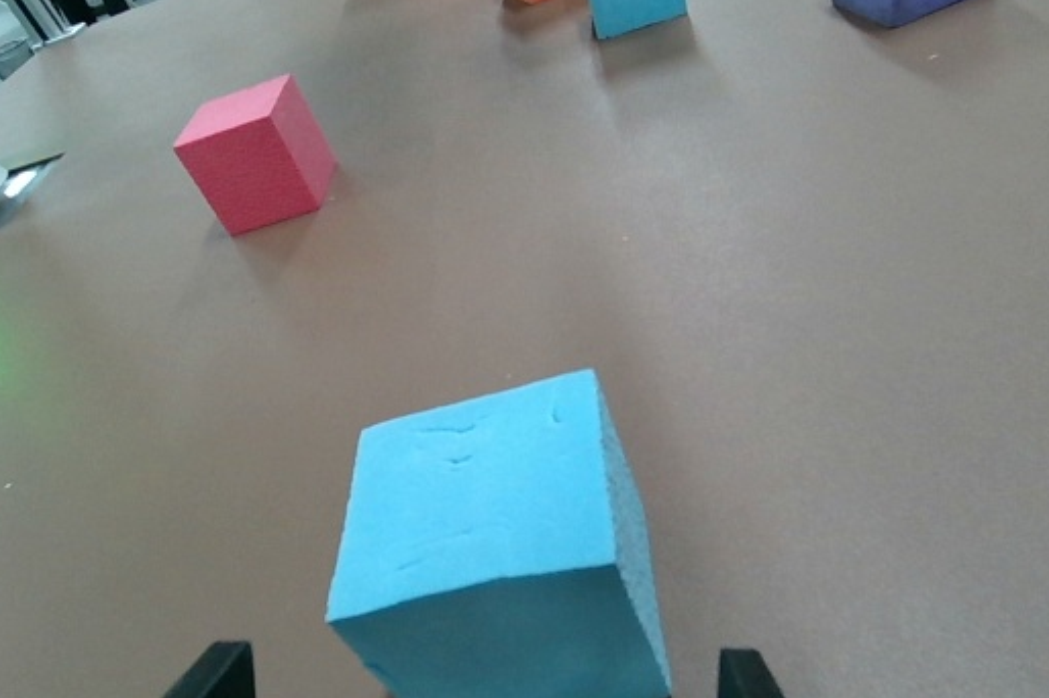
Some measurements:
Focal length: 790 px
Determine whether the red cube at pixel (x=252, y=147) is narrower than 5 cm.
nope
